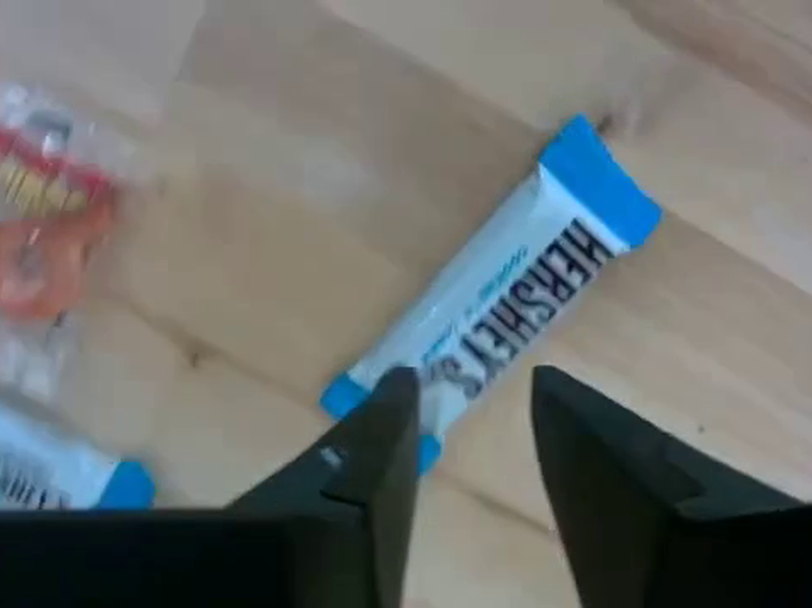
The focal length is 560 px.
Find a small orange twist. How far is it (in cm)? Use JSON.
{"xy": [26, 255], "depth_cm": 13.9}
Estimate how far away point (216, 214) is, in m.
0.138
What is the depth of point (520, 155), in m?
0.134
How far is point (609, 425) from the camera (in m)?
0.079
